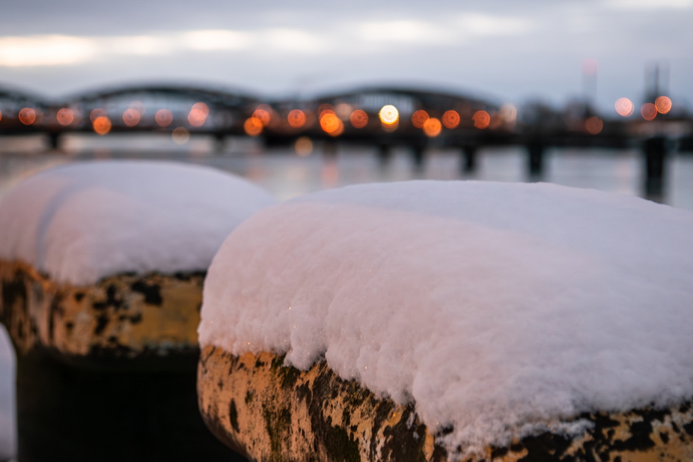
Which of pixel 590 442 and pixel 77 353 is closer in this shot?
pixel 590 442

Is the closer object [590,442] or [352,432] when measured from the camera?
[590,442]

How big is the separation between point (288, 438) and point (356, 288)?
48cm

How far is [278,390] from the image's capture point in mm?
2443

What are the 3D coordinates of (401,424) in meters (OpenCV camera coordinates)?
(0.11, 0.38, 1.90)

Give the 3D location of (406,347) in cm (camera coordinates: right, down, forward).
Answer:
(12, 23, 194)

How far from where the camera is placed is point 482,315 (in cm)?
183

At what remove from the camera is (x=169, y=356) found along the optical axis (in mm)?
3859

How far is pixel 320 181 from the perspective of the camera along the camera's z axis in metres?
63.1

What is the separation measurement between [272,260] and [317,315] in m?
0.33

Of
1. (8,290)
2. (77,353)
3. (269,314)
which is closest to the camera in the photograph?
(269,314)

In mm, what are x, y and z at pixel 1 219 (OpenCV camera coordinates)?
(-1755, -59, 4979)

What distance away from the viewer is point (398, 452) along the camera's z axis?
6.18ft

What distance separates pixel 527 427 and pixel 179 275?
7.79ft

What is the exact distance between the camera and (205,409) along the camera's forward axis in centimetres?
289

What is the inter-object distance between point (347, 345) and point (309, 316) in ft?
0.71

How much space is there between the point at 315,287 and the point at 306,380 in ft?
0.74

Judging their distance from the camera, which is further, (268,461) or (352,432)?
(268,461)

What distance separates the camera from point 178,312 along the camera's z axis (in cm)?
384

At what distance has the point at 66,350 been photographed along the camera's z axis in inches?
154

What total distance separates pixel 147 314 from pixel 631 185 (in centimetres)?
5436

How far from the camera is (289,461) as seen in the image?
2406 millimetres

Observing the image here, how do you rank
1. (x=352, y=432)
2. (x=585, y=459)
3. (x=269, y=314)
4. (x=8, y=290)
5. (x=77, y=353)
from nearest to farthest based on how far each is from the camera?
(x=585, y=459)
(x=352, y=432)
(x=269, y=314)
(x=77, y=353)
(x=8, y=290)
